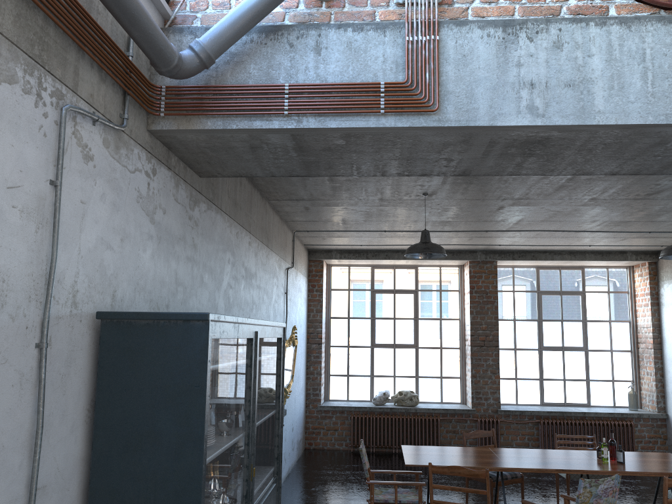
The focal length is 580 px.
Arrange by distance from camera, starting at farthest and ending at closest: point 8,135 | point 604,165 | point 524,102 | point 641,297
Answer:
point 641,297
point 604,165
point 524,102
point 8,135

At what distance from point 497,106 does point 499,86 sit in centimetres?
12

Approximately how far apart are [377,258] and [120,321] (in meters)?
9.00

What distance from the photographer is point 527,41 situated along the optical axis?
3.47m

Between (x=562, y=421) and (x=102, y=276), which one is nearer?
(x=102, y=276)

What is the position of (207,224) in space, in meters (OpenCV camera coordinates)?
(-1.07, -0.23, 4.84)

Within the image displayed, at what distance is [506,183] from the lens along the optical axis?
21.2ft

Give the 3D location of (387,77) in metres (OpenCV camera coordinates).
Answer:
(0.31, -1.05, 3.50)

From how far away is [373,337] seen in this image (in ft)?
40.3

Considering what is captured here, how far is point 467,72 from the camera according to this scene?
3.46 meters

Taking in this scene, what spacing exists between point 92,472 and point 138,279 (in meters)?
1.12

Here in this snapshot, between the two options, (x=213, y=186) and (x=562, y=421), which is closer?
(x=213, y=186)

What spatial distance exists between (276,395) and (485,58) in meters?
3.10

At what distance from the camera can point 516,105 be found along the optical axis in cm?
341

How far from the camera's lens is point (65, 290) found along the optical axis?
265 centimetres

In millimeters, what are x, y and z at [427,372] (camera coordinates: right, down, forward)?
(1907, 2508, 12120)

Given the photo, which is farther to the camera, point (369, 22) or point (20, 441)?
point (369, 22)

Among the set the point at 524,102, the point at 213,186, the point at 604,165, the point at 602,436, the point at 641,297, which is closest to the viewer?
the point at 524,102

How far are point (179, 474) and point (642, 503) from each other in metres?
7.46

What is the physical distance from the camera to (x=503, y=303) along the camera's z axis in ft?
40.1

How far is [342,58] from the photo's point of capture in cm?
354

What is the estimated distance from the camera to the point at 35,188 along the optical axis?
2411 mm

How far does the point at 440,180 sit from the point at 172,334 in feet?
13.8
